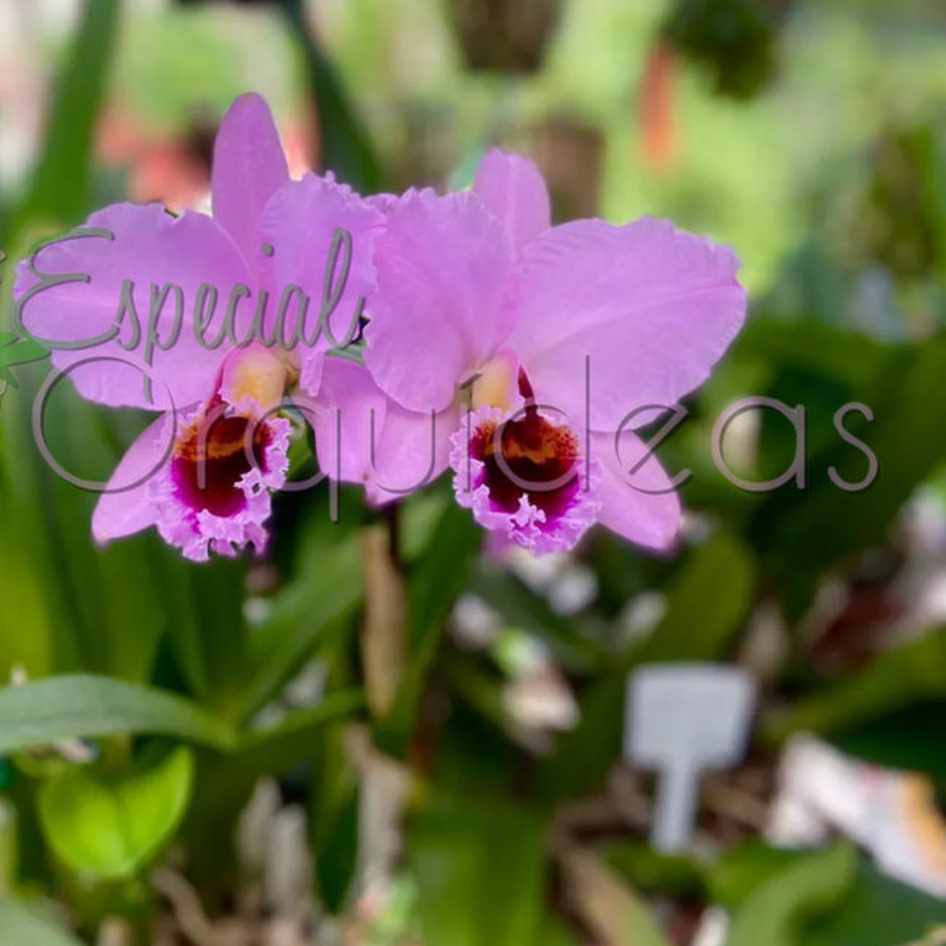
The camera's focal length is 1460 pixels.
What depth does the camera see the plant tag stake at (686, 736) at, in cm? 66.0cm
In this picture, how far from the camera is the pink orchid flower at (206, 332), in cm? 44.2cm
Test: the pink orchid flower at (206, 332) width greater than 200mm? no
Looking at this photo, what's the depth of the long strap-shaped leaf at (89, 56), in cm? 74.4cm
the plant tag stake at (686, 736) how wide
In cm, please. 5.6cm
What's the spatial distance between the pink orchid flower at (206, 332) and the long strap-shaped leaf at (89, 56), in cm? 34.9cm
